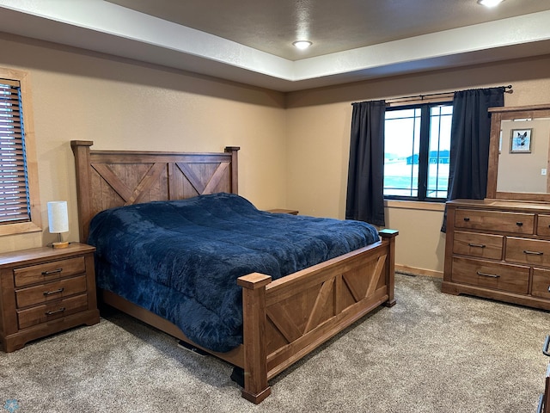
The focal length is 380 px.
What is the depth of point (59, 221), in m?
3.123
